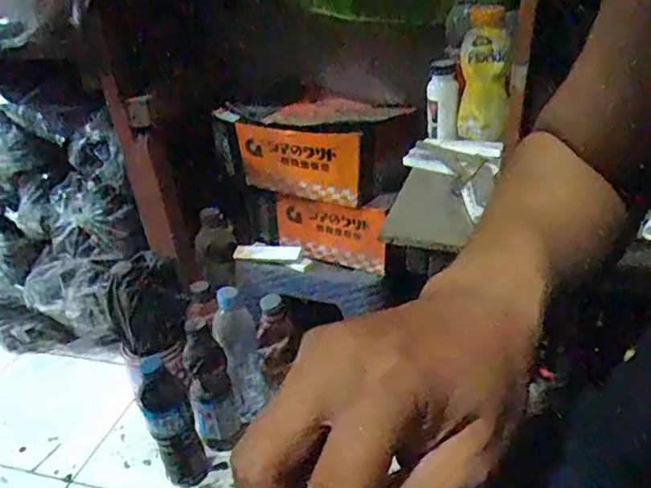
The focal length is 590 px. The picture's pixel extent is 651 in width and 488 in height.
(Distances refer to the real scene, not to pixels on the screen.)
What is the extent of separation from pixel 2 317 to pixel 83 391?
201 mm

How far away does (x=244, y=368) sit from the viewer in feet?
3.028

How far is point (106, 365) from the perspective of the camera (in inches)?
43.46

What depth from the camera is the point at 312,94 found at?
100.4 centimetres

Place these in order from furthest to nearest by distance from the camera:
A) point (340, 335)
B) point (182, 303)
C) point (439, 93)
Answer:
point (182, 303)
point (439, 93)
point (340, 335)

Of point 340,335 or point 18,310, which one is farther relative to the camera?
point 18,310

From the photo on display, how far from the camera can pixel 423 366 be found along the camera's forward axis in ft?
0.659

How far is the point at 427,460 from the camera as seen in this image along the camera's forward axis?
0.204 metres

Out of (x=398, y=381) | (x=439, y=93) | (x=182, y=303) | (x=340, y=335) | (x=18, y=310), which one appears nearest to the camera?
(x=398, y=381)

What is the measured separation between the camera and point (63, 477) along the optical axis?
892mm

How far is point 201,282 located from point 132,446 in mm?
273

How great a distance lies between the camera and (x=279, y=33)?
90.7 centimetres

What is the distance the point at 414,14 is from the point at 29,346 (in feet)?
3.016

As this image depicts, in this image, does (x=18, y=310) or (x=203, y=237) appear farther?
(x=18, y=310)

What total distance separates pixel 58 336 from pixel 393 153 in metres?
0.713

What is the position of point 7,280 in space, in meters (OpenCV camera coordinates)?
(-0.549, 0.063, 1.028)

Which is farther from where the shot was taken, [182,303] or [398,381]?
[182,303]

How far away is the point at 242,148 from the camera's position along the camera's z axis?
87.7 cm

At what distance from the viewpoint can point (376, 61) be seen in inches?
38.01

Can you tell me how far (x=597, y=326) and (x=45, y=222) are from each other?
0.863 metres

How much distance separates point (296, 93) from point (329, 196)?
10.28 inches

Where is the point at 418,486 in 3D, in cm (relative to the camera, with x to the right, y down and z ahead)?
(3.1, 8.1, 19.8)

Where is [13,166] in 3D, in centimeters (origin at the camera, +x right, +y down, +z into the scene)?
(-47.4, -11.8, 90.2)
